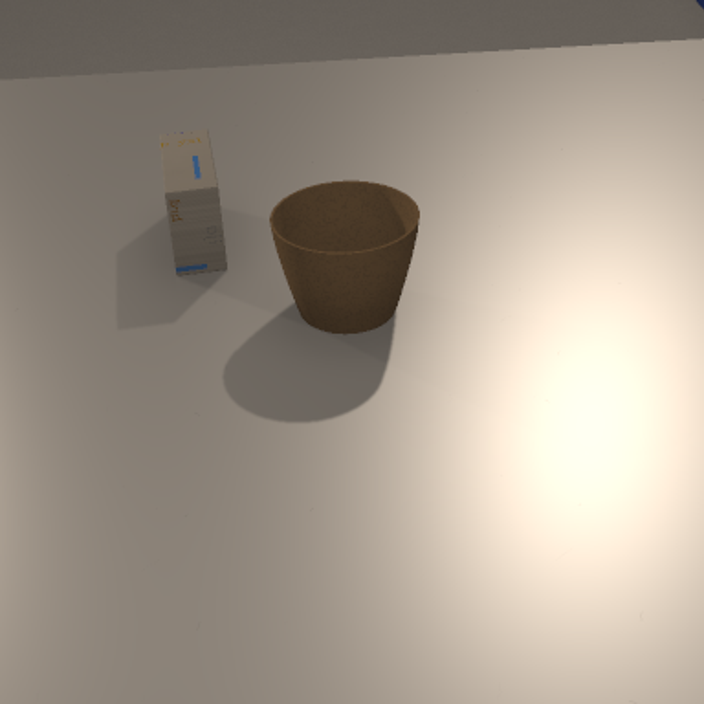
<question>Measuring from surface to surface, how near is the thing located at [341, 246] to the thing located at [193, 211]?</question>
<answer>5 cm.</answer>
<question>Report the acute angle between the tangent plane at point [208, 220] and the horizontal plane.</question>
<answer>90°.</answer>
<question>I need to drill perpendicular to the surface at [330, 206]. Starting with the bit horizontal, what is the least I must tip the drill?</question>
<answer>10°.</answer>
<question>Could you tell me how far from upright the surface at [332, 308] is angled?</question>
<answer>14°.</answer>
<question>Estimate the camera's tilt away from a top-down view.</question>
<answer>54°.</answer>
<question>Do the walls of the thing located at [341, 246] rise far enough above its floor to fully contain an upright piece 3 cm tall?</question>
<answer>Yes.</answer>
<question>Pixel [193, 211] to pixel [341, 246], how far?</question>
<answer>10 cm.</answer>
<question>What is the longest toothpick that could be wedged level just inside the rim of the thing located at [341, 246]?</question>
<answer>9 cm.</answer>
